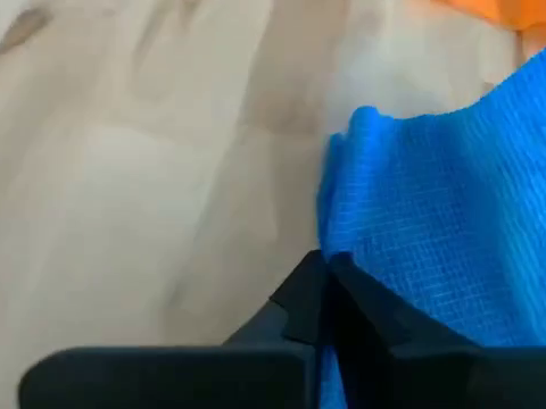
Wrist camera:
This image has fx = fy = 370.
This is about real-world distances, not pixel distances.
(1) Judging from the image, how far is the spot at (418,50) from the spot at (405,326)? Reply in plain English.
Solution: Looks like 10.5 cm.
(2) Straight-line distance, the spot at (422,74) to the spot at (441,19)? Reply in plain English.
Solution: The distance is about 2.9 cm.
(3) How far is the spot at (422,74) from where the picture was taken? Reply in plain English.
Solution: I'd estimate 12.5 cm.
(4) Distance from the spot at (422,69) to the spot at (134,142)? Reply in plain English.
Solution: Roughly 9.8 cm in a straight line.
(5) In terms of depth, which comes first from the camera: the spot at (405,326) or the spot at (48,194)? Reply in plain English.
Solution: The spot at (405,326) is nearer the lens.
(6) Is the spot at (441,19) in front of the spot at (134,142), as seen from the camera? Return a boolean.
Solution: false
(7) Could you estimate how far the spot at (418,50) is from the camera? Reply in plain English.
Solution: Depth: 12.9 cm.
